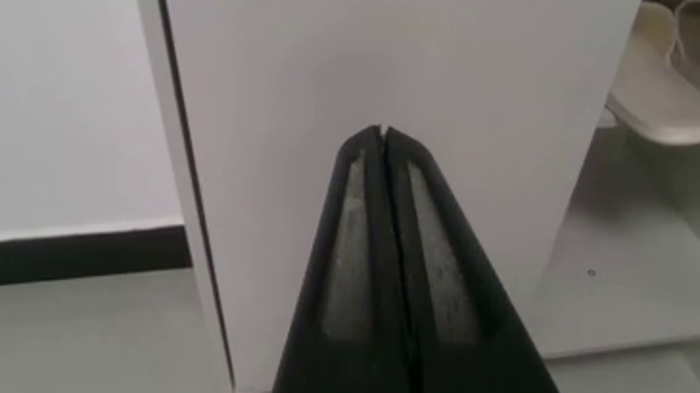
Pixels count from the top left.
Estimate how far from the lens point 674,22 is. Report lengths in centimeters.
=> 50.6 cm
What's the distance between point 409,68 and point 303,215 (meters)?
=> 0.115 m
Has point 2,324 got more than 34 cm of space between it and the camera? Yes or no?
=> yes
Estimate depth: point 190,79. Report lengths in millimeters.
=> 305 mm
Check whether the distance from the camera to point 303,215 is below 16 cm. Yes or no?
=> no
